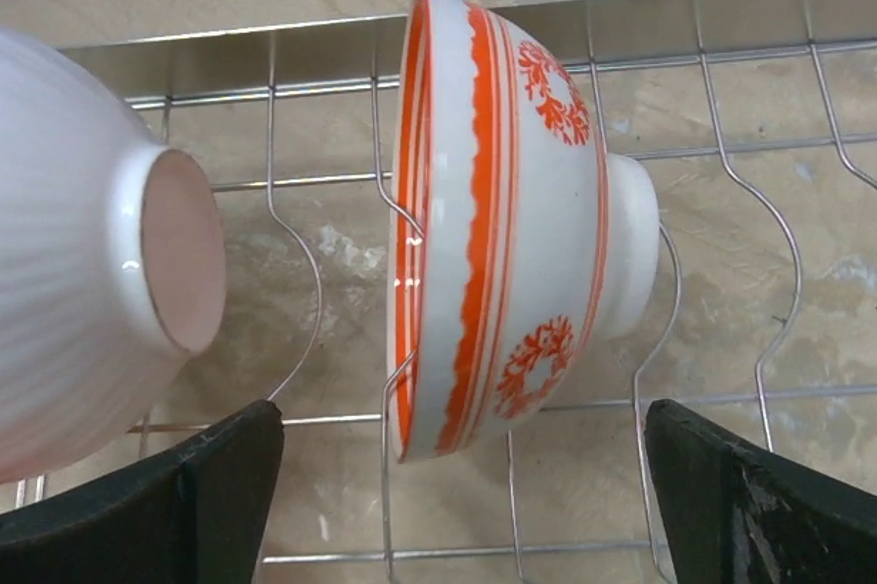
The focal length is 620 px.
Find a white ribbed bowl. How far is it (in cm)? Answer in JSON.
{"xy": [41, 232], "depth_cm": 12.5}
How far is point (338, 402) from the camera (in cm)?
24.0
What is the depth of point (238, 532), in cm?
12.1
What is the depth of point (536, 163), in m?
0.12
